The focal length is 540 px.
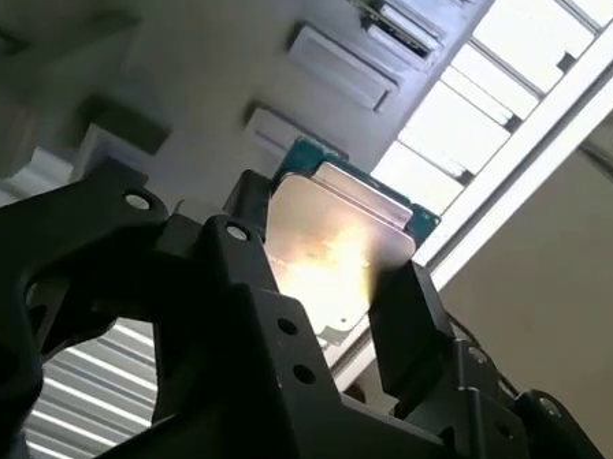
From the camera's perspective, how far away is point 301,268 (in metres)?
0.149

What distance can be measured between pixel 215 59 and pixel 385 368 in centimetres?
20.5

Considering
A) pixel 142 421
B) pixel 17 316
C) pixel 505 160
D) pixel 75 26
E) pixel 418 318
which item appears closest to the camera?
pixel 17 316

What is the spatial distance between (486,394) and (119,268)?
0.244 ft

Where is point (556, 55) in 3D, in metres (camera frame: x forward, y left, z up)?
(0.288, -0.132, 0.092)

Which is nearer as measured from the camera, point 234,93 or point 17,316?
point 17,316

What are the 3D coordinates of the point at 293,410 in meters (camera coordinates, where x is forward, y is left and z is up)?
(0.068, 0.002, -0.023)

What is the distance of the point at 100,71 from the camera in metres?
0.257

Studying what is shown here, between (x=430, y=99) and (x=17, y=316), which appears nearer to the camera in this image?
(x=17, y=316)

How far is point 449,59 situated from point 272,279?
220mm

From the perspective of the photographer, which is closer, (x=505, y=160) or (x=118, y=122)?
(x=118, y=122)

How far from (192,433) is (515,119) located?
0.284 m

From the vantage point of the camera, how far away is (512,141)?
0.310 meters

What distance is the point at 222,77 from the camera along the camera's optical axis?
29.0cm

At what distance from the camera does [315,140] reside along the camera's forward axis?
30.2 cm

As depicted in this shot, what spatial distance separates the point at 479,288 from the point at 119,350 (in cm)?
109.7

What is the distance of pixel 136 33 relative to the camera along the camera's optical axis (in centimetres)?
27.9

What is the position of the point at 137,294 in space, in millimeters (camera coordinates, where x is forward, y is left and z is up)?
(102, 32, -12)

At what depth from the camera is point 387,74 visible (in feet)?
0.934

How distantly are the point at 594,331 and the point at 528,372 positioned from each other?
20.4 cm

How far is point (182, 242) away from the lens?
0.107 metres

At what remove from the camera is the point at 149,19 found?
0.911 feet

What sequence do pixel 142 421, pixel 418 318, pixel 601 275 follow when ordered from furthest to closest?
pixel 601 275
pixel 142 421
pixel 418 318
